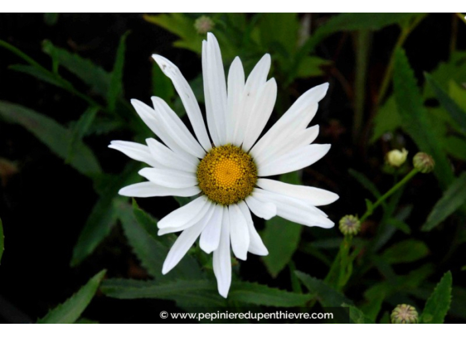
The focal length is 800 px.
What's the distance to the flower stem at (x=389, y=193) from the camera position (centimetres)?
26.4
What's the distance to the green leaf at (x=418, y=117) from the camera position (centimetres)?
31.8
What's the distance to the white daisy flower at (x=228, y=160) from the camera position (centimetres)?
26.3
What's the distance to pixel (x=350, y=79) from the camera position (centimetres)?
41.6
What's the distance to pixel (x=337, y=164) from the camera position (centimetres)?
39.7
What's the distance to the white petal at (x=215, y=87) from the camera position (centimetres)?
25.2
